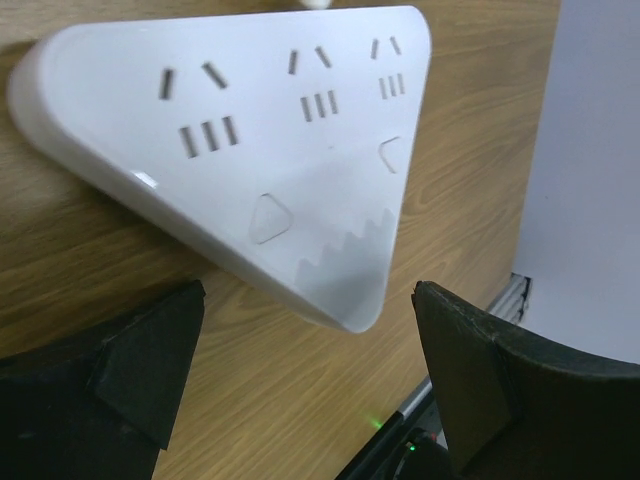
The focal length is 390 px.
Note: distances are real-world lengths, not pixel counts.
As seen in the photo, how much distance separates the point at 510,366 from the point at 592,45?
0.460 meters

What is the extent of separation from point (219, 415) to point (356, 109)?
14.7 centimetres

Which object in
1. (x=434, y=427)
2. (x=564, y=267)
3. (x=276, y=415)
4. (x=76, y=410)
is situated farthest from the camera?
(x=564, y=267)

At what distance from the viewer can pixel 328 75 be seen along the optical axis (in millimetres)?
128

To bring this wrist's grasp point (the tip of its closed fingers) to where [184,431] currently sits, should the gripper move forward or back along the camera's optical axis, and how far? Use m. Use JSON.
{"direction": "forward", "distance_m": 0.019}

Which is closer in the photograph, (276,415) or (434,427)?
(276,415)

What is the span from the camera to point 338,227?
0.455 ft

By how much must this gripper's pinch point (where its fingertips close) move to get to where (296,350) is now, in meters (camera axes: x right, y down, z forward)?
(-0.008, 0.041, 0.063)

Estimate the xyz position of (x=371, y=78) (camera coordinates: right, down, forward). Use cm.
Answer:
(1.8, -6.1, 14.3)

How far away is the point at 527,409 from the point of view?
0.227 ft

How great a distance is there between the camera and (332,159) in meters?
0.133

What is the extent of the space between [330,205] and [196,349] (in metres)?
0.083

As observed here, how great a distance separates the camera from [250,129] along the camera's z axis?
0.110 metres

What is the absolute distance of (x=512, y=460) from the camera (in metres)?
0.076

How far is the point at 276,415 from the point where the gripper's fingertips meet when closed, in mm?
103

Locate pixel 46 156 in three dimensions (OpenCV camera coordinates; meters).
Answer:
(-0.075, -0.024, 0.105)

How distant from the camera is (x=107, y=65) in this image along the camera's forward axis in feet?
0.274

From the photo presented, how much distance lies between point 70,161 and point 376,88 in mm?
104

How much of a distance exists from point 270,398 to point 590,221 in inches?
17.81

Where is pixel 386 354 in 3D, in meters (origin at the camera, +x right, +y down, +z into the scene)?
(0.048, 0.083, 0.297)

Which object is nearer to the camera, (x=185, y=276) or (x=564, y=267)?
(x=185, y=276)

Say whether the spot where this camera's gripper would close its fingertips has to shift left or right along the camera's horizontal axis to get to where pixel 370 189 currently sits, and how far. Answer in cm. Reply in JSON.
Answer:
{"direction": "right", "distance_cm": 2.4}

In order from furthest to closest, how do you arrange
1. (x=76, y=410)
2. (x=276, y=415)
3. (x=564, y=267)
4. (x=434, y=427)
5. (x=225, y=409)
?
(x=564, y=267)
(x=434, y=427)
(x=276, y=415)
(x=225, y=409)
(x=76, y=410)

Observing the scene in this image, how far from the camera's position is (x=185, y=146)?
0.319ft

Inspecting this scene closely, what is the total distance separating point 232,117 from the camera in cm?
10.6

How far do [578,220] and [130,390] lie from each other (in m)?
0.530

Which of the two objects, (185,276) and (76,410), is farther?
(185,276)
